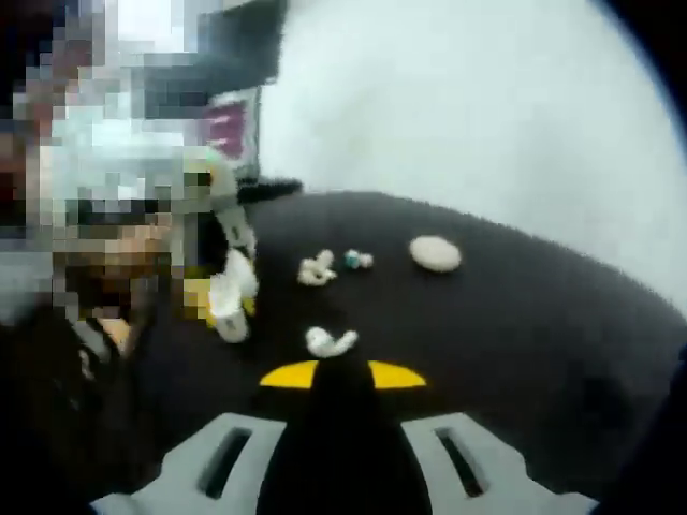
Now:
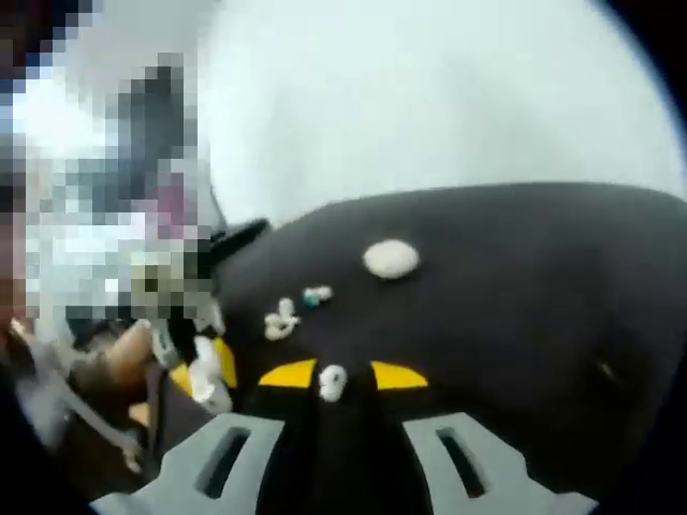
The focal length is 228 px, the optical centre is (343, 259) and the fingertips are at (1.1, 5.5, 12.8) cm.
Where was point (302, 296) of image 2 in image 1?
[344, 255]
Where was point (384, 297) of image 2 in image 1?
[419, 285]
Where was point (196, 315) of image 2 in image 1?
[229, 232]
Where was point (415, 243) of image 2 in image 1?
[461, 247]
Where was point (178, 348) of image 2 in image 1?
[201, 258]
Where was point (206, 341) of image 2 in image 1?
[241, 256]
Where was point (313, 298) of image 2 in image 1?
[354, 261]
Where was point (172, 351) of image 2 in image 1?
[192, 260]
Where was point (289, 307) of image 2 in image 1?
[328, 260]
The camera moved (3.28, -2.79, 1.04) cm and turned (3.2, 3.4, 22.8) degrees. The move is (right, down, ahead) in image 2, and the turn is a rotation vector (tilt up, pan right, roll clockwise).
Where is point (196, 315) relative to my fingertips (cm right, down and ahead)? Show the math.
In image 1: (229, 232)
Lens distortion: too large to triangulate
Estimated depth ≈ 19.9 cm
Right of the camera ≈ -15.5 cm
Down from the camera ≈ 6.0 cm
Offset = (right, down, depth) - fingertips = (-15.5, 6.0, 19.9) - (1.1, 5.5, 12.8) = (-16.6, 0.5, 7.1) cm
Between the fingers? no
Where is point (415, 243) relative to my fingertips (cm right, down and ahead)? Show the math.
In image 1: (461, 247)
Lens distortion: too large to triangulate
Estimated depth ≈ 28.6 cm
Right of the camera ≈ 9.4 cm
Down from the camera ≈ -2.1 cm
Offset = (right, down, depth) - fingertips = (9.4, -2.1, 28.6) - (1.1, 5.5, 12.8) = (8.3, -7.6, 15.8) cm
Between the fingers? no
